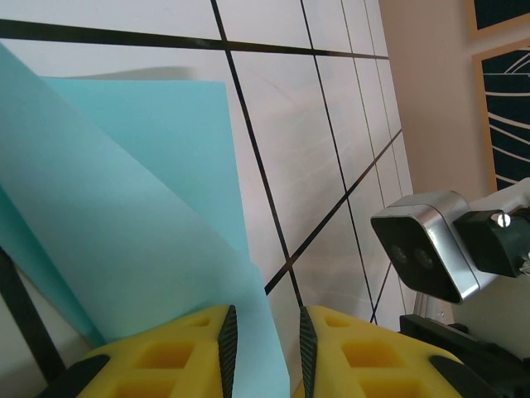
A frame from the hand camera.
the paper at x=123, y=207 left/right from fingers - left: 0.03 m
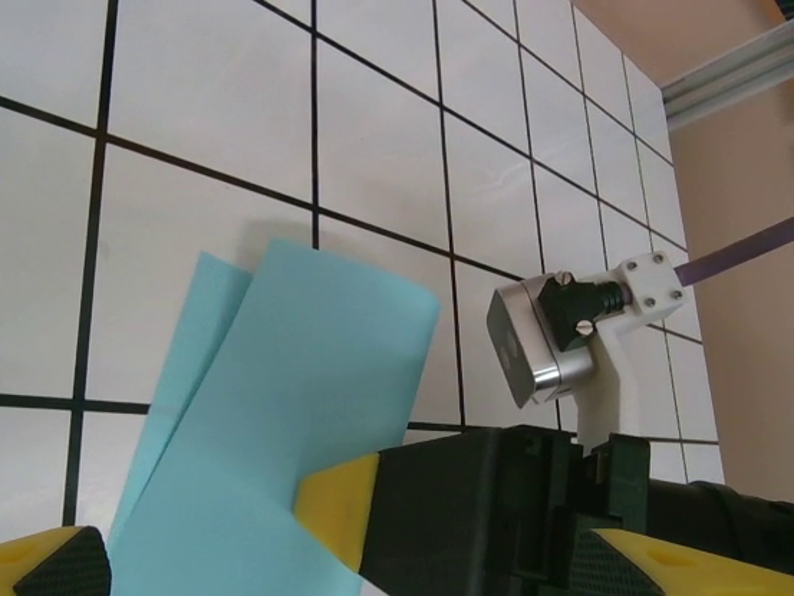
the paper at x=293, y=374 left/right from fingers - left: 0.02 m
